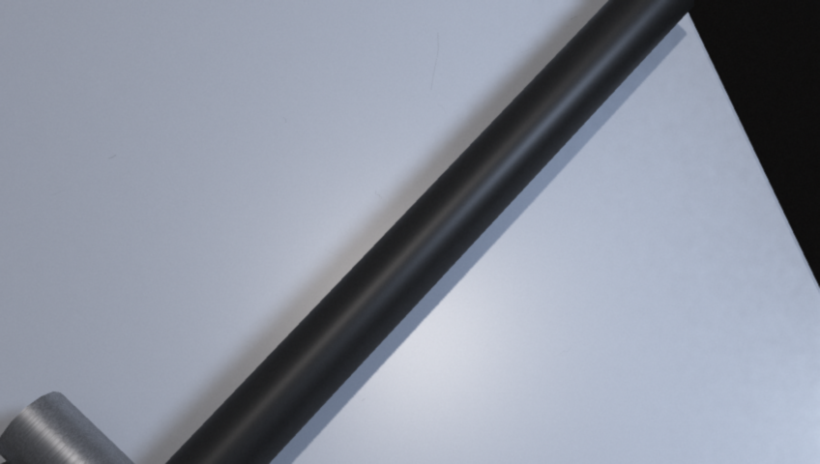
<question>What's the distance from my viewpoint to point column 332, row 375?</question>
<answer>roughly 15.6 in</answer>
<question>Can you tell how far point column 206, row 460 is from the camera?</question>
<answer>roughly 15.1 in</answer>
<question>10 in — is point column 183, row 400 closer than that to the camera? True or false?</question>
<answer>false</answer>
